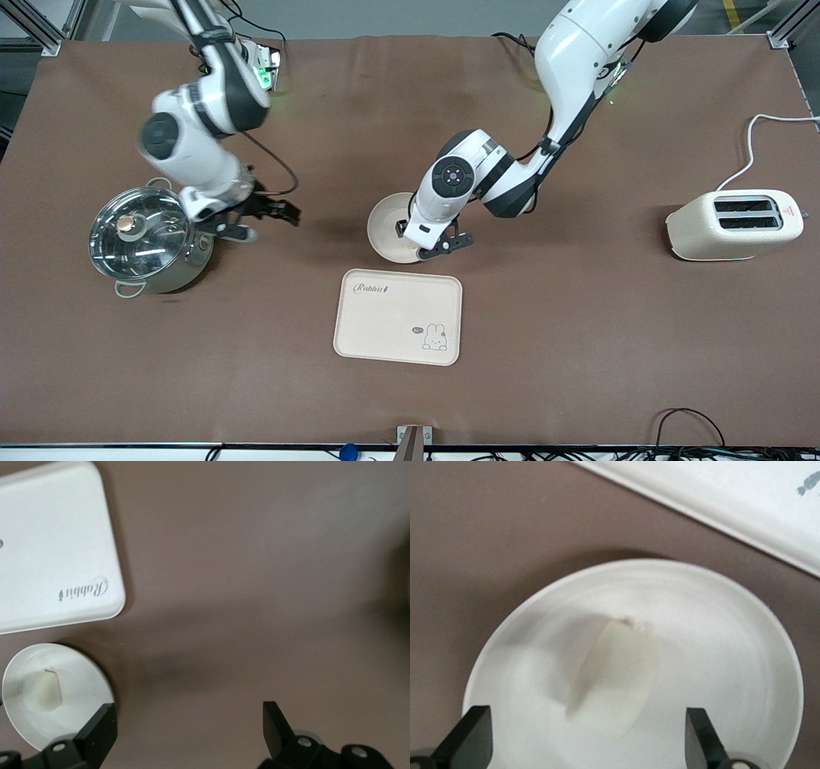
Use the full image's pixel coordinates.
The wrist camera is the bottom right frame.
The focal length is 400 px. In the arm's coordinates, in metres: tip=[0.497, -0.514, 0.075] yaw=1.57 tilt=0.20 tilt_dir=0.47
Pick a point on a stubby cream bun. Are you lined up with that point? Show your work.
Stubby cream bun: at (611, 677)
Spot straight below the gripper: (584, 679)
Offset right in the picture ≈ 0.014 m
Offset up in the picture ≈ 0.003 m
Picture right, in the arm's axes = (cos(yaw), sin(yaw)) = (cos(1.57), sin(1.57)) = (0.001, 1.000)
Picture up, in the arm's axes = (-sin(yaw), cos(yaw)) = (-1.000, 0.001)
Move = offset right * picture right + offset up * picture up = 0.014 * (0.001, 1.000) + 0.003 * (-1.000, 0.001) = (-0.003, 0.014) m
Goal = tip + move = (0.497, -0.514) + (-0.003, 0.014) = (0.494, -0.500) m
Distance to move = sqrt((-0.003)^2 + 0.014^2) = 0.014 m
Lined up (within 0.02 m)? 0.014 < 0.02, so yes
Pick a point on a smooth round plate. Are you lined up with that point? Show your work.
Smooth round plate: at (733, 643)
Spot straight below the gripper: (584, 679)
Offset right in the picture ≈ 0.090 m
Offset up in the picture ≈ 0.006 m
Picture right, in the arm's axes = (cos(yaw), sin(yaw)) = (cos(1.57), sin(1.57)) = (0.001, 1.000)
Picture up, in the arm's axes = (-sin(yaw), cos(yaw)) = (-1.000, 0.001)
Move = offset right * picture right + offset up * picture up = 0.090 * (0.001, 1.000) + 0.006 * (-1.000, 0.001) = (-0.006, 0.090) m
Goal = tip + move = (0.497, -0.514) + (-0.006, 0.090) = (0.491, -0.424) m
Distance to move = sqrt((-0.006)^2 + 0.090^2) = 0.090 m
Lined up (within 0.02 m)? 0.090 >= 0.02, so no
